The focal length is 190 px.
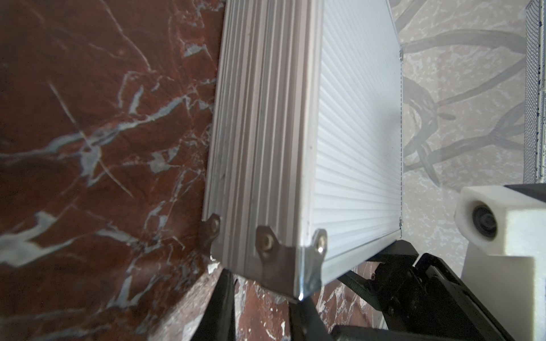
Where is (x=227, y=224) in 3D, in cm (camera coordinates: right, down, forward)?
(-1.9, 2.2, 8.4)

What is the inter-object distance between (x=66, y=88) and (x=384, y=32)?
221 millimetres

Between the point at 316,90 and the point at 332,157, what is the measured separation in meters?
0.028

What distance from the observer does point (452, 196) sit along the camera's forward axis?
0.424 m

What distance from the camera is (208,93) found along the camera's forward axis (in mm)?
107

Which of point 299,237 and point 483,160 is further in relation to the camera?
point 483,160

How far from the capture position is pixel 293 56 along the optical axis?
74mm

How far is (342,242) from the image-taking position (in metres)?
0.093

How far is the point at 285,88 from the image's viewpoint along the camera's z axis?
2.93 inches

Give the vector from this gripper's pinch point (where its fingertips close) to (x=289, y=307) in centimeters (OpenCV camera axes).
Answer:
(0.7, -0.3, -2.5)

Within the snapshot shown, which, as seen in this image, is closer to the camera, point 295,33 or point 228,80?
point 295,33

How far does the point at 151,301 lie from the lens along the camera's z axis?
8.4cm

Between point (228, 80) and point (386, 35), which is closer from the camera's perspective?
point (228, 80)

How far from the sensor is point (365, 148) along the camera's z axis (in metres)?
0.129

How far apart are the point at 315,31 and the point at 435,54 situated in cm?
48.4

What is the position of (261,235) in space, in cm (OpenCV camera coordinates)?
(-0.4, 2.3, 7.2)

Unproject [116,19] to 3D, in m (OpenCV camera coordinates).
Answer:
(-0.063, -0.057, 0.077)

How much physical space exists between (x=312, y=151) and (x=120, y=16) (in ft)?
0.307

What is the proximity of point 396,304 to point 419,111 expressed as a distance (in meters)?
0.412

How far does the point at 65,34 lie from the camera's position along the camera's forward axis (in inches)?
2.62

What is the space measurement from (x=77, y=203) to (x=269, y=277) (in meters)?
0.072

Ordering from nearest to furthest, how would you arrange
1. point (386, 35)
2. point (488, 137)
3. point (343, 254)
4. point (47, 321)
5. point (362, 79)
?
1. point (47, 321)
2. point (343, 254)
3. point (362, 79)
4. point (386, 35)
5. point (488, 137)

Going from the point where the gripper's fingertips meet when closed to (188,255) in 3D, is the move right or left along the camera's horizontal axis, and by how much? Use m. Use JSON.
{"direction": "left", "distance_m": 0.042}

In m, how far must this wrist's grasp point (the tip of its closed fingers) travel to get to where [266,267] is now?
0.032

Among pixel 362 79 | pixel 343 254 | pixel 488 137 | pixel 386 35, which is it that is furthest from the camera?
pixel 488 137

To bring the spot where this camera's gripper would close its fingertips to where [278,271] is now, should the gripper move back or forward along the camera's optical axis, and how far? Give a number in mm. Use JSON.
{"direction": "back", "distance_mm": 30}

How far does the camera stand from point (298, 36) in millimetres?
74
